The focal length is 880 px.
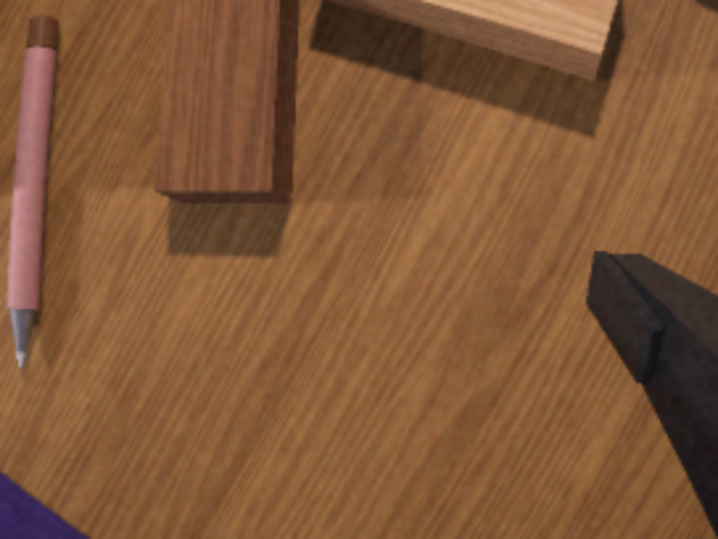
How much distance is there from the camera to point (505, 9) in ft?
0.851

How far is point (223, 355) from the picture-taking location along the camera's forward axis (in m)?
0.297

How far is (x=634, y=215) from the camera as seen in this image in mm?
275

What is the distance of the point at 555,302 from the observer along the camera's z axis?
0.913 ft

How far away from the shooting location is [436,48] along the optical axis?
29.2 centimetres

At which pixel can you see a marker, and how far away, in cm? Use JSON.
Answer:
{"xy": [30, 178], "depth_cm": 30.5}

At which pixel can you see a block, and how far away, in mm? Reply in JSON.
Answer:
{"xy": [233, 35], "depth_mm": 279}

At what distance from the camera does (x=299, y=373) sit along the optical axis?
292 mm

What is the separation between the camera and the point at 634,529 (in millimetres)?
268

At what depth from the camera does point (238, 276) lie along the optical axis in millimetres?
299
